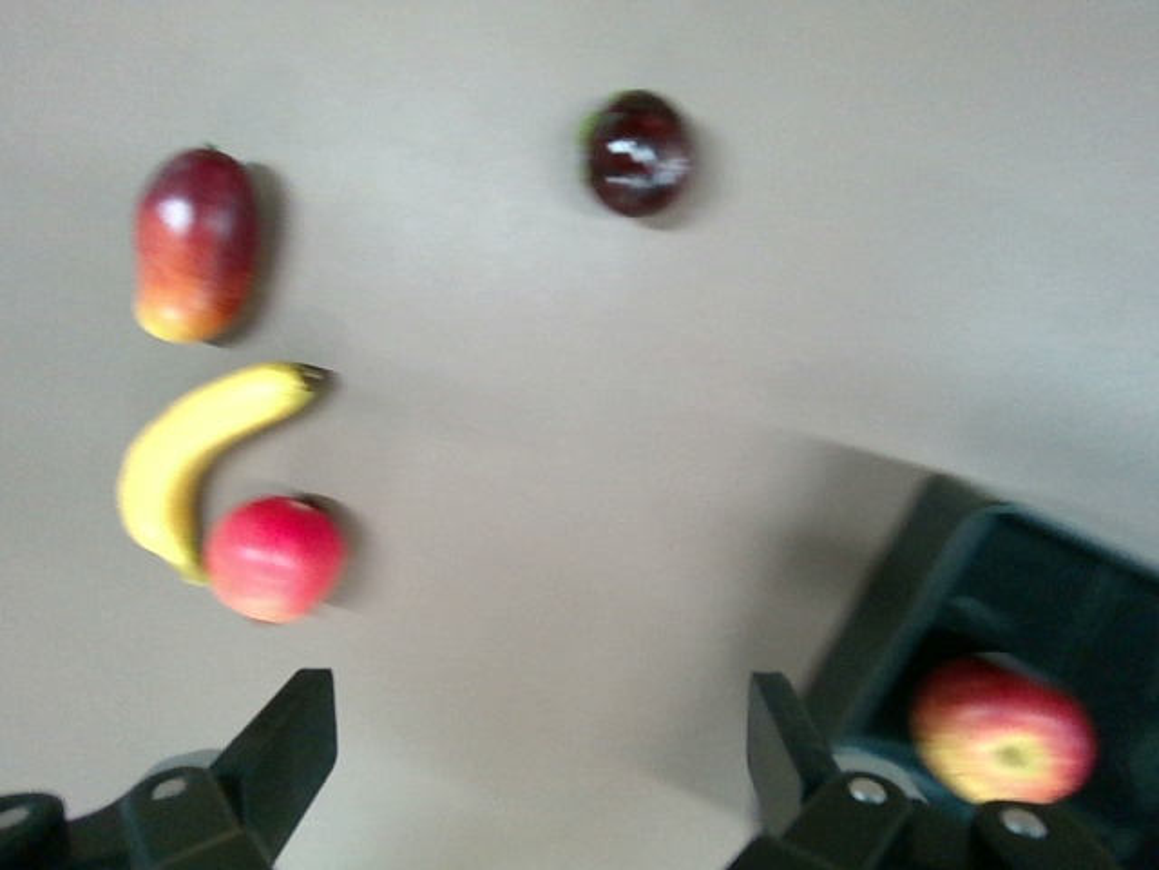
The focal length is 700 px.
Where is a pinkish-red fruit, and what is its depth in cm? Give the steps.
Location: (276, 559)
Edges: (214, 528), (333, 588)
Size in the image = sqrt((333 - 214)^2 + (588 - 528)^2) = 133 px
True size: about 8.2 cm
Distance from the camera = focal length * true size / size in the image = 700 * 8.2 / 133 = 43.2 cm
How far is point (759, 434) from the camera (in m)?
0.410
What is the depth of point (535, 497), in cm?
44.7
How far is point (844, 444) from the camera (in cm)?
40.1
